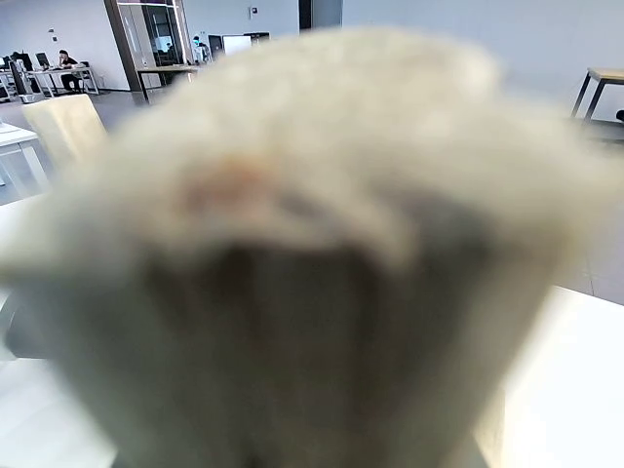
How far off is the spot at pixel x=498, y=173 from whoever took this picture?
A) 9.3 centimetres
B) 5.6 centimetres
B
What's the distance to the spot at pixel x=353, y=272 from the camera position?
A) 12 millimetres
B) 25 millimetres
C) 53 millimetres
C
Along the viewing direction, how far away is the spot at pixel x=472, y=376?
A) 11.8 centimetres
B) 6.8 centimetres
B
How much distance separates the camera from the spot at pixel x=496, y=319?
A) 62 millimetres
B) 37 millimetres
A
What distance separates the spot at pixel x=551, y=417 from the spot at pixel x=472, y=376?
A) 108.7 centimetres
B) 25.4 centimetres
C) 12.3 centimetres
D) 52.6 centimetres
B
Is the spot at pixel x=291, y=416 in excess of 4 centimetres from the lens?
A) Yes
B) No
A
